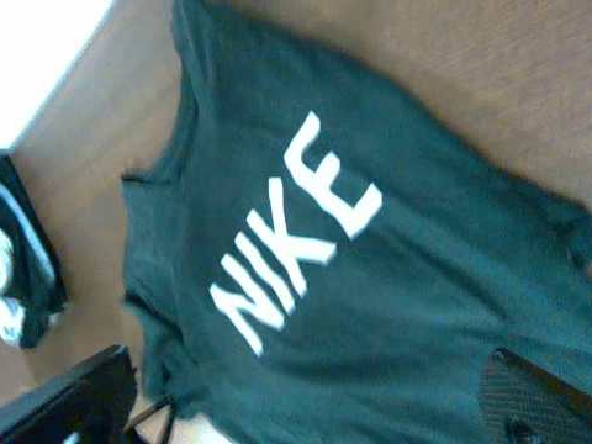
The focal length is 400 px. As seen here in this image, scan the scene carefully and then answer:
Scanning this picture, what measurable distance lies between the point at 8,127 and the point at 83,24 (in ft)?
0.88

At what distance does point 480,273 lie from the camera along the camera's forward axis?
237 mm

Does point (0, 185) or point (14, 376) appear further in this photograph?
point (14, 376)

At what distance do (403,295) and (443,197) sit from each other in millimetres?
79

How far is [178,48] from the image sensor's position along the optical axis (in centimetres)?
33.3

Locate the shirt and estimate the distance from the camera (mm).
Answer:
[411, 284], 274 mm

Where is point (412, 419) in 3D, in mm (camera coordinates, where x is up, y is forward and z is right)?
(-155, 310, 92)

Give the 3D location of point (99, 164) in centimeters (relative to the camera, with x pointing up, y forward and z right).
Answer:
(7.2, 50.5, -24.5)

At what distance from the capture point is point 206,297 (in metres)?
0.43

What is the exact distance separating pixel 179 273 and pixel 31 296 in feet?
1.16

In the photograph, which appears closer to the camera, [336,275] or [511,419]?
[511,419]

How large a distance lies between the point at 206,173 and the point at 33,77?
29.7cm

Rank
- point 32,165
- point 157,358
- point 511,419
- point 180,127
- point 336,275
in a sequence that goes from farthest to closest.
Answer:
1. point 32,165
2. point 157,358
3. point 180,127
4. point 336,275
5. point 511,419

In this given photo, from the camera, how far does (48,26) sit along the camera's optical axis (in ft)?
1.36

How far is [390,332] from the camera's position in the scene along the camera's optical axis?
29.8cm

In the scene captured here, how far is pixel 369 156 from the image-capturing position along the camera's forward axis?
0.27 metres

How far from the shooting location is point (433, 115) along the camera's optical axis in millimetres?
243

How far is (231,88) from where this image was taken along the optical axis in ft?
1.04
